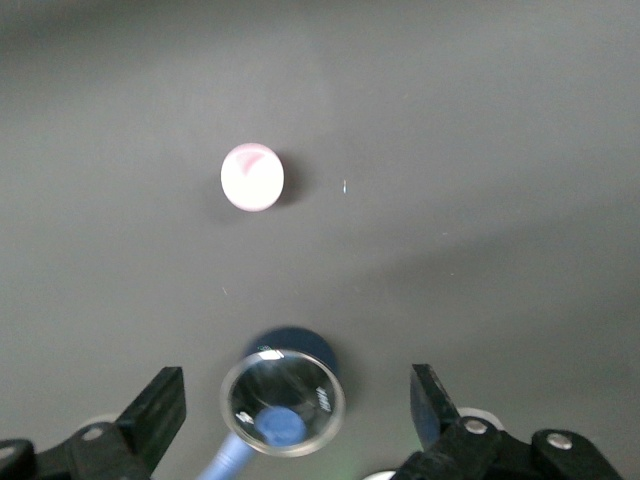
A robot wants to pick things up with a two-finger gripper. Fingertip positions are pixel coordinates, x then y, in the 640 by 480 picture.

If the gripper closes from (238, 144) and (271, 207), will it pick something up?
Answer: Yes

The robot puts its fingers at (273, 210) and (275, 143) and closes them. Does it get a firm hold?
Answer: Yes

